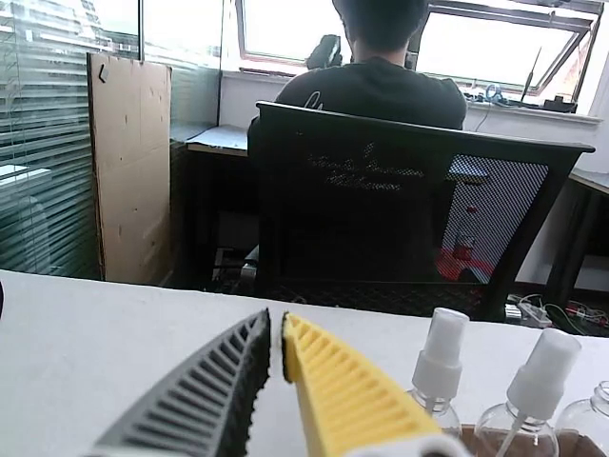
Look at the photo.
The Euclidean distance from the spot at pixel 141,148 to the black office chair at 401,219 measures 816 mm.
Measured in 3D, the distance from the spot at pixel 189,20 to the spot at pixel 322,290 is 1247 mm.
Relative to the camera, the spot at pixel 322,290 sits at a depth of 761 mm.
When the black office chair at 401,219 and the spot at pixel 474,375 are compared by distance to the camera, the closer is the spot at pixel 474,375.
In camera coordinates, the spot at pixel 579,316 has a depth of 2041 mm.
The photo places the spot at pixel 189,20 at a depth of 1548 mm.
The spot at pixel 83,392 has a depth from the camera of 345 mm.
